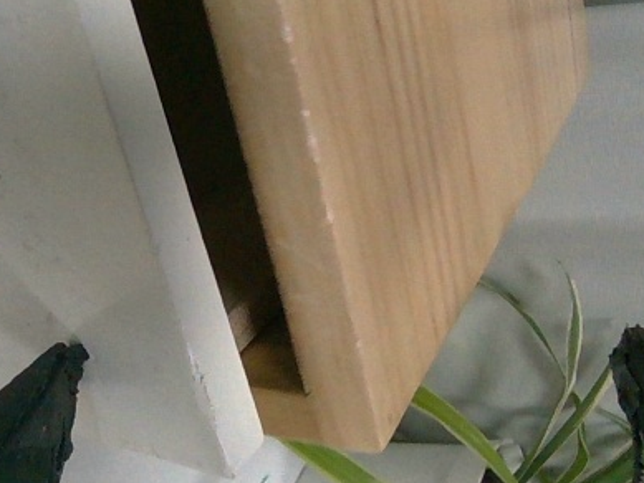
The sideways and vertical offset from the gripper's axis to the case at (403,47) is 15mm to the right and 36mm up.
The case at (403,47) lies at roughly 113mm from the camera.
